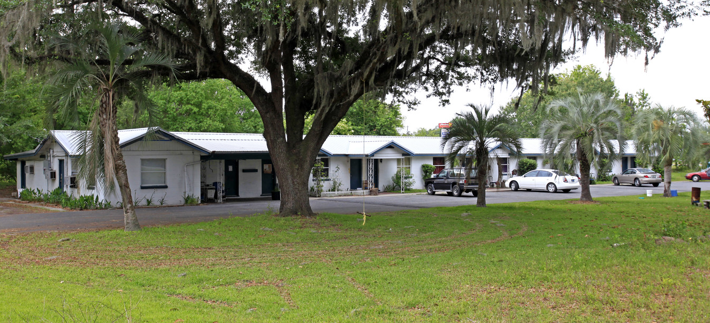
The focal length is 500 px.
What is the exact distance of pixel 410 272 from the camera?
23.5 ft

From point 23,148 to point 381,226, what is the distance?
2096 centimetres

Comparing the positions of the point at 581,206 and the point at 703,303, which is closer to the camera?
the point at 703,303

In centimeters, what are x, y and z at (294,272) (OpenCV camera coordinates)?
(-87, 162, 727)

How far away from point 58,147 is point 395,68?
49.0ft

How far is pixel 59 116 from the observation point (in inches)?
413

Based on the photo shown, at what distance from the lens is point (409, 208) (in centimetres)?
1894

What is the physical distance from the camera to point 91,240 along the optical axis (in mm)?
10054

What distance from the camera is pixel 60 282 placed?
635 centimetres

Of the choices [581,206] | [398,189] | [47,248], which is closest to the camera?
[47,248]

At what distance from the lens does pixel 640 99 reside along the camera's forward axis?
60.2 meters

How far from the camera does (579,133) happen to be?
19.8 meters

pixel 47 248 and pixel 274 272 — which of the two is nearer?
pixel 274 272

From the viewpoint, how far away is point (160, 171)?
20.2 m

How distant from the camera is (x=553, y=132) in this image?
20211 millimetres

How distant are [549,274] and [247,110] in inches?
1504

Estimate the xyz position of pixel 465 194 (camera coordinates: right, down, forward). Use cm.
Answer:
(605, 178, 2741)

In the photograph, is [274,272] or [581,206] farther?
[581,206]

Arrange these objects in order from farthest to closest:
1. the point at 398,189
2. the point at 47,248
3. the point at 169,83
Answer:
1. the point at 398,189
2. the point at 169,83
3. the point at 47,248

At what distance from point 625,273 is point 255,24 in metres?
9.43

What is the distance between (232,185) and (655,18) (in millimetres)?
18783

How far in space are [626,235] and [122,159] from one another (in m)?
10.8

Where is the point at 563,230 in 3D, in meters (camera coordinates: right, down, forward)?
(4.79, 1.58, 11.55)
